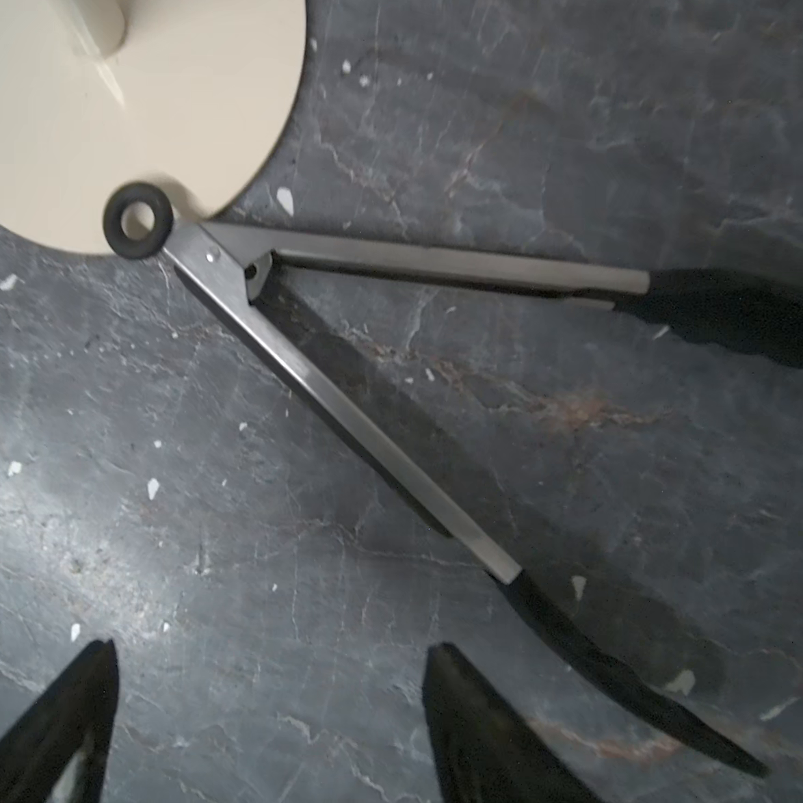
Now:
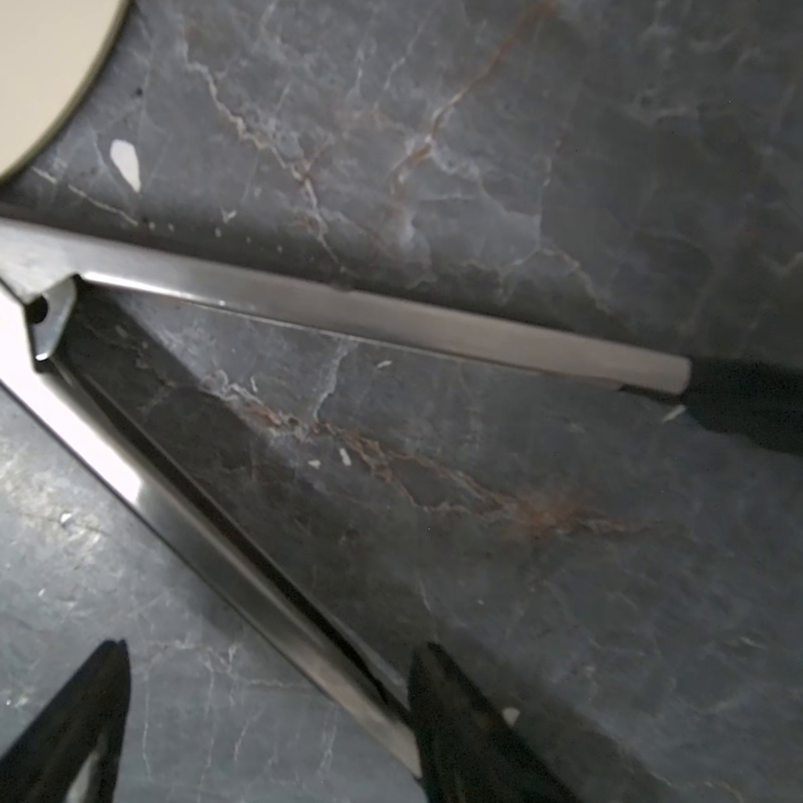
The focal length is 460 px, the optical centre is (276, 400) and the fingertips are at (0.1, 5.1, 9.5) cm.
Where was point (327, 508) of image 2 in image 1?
[420, 412]
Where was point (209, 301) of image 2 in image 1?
[347, 261]
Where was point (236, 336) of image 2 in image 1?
[353, 297]
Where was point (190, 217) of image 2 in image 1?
[323, 227]
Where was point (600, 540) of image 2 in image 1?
[625, 430]
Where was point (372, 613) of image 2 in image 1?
[459, 494]
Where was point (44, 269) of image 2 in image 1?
[256, 248]
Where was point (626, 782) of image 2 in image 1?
[689, 649]
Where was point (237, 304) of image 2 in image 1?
[364, 260]
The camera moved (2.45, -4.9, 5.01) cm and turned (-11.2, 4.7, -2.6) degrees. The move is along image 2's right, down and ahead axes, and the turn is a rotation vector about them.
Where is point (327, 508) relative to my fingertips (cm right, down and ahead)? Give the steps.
Same point in image 1: (420, 412)
Lens distortion: small
With the camera's turn undone = (420, 412) rotated by (11.2, -4.7, 2.6) degrees = (382, 328)
Shift in y = 328 - 508 = -180 px
Pixels from centre = 328 - 400 = -72 px
Depth = (focal length · move down - pixels from centre · move ahead) / shift = (460 · (-4.9) - (-72) · 5.01) / (-180) = (-2254 - (-360.72)) / (-180) = -1893.28 / (-180) = 10.5 cm
Right of the camera ≈ 1.1 cm
Down from the camera ≈ 2.3 cm
Offset = (right, down, depth) - fingertips = (1.1, 2.3, 10.5) - (0.1, 5.1, 9.5) = (1.0, -2.8, 1.0) cm
Is that point where the fingertips would close? no
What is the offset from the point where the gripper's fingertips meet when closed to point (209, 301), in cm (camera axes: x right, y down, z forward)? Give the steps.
Same point in image 1: (347, 261)
Lens distortion: small, but non-square pixels can throw off triangulation
Depth by eye ≈ 8.5 cm
Right of the camera = (x - centre x) · depth / focal length = (209 - 276) · 8.5 / 460 = -1.2 cm
Down from the camera = (y - centre y) · depth / focal length = (301 - 400) · 8.5 / 460 = -1.8 cm
Offset = (right, down, depth) - fingertips = (-1.2, -1.8, 8.5) - (0.1, 5.1, 9.5) = (-1.3, -6.9, -1.0) cm
Is that point where the fingertips would close? no
